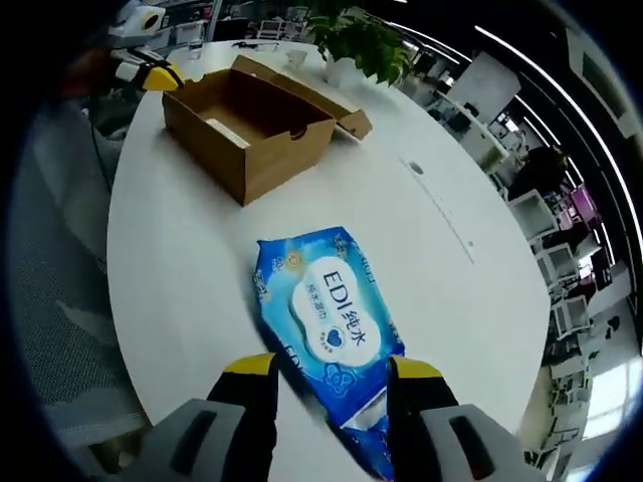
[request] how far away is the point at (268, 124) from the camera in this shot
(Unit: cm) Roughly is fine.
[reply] Depth: 32 cm.
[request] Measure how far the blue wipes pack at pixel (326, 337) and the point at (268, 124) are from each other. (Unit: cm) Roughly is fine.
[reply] Roughly 36 cm in a straight line.
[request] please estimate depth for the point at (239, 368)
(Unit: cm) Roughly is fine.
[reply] It's 8 cm away.
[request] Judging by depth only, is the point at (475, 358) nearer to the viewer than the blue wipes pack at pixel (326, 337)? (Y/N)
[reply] N
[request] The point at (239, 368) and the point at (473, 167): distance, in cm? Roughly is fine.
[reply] Around 98 cm, point to point.
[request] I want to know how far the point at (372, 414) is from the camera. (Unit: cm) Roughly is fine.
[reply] Maybe 15 cm.
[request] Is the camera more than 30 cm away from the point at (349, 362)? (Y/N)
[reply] N
